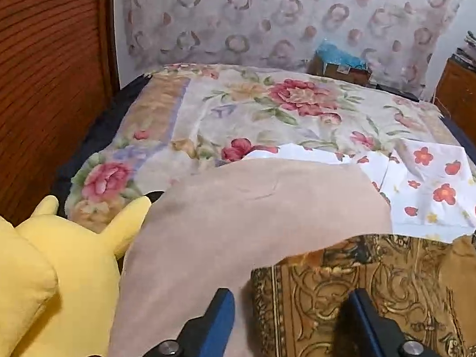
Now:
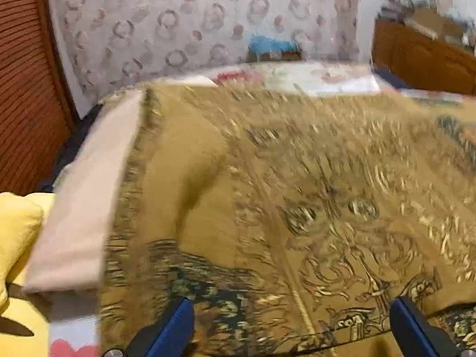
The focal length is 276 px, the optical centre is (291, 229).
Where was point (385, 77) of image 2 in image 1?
[453, 131]
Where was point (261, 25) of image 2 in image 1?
[335, 33]
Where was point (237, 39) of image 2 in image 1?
[306, 41]
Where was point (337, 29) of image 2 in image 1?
[410, 60]
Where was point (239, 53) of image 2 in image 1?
[304, 55]
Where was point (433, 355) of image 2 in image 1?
on the gripper
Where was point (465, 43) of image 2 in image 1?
out of view
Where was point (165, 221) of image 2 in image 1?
out of view
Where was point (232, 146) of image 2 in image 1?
out of view
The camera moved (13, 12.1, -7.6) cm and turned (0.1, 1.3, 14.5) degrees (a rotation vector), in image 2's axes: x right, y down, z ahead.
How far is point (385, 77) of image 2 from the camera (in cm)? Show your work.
Match in image 1: (453, 131)
Lens distortion: too large to triangulate
Depth ≈ 116.4 cm
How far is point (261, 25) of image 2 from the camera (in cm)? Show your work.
Match in image 1: (335, 33)
Lens distortion: too large to triangulate
Depth ≈ 146.7 cm
